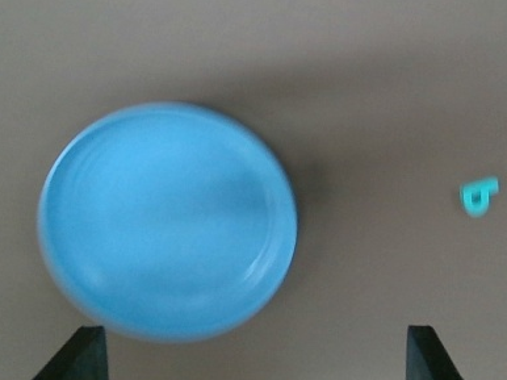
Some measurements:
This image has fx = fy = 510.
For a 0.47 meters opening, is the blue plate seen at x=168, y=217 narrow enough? yep
